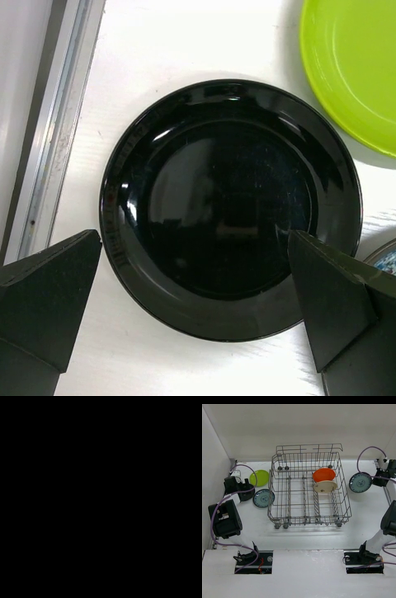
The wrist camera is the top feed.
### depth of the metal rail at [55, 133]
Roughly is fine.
About 25 cm.

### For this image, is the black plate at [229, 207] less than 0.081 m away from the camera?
No.

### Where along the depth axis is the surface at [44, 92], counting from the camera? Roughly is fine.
About 27 cm.

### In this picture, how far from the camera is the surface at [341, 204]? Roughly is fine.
About 18 cm.

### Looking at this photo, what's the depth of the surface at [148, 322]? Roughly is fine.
About 20 cm.

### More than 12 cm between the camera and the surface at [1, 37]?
Yes.

